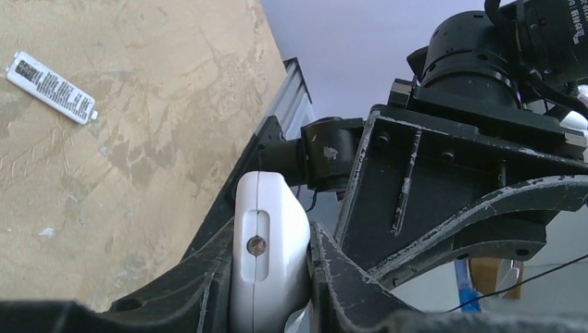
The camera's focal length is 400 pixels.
Work out how far the surface at 58,240 is from the camera's viewpoint.
0.259m

From the camera's point of view, is the surface at 327,240 or the surface at 52,5 farther away?
the surface at 52,5

Where along the depth axis is the surface at 3,146, counting from the camera?
0.236m

does the surface at 282,208 sit closer to the lens than the surface at 262,75 does
yes

Looking at this photo, what's the depth of the surface at 405,175?
0.177m

